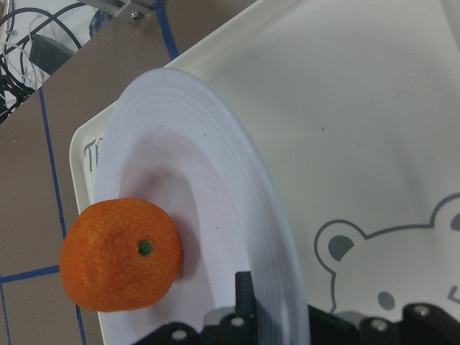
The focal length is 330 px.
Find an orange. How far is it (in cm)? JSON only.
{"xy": [122, 256], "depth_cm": 19.8}
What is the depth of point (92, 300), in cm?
20.0
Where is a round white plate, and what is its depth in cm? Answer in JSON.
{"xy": [177, 152], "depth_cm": 19.5}
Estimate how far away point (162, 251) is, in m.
0.215
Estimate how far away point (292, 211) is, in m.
0.228
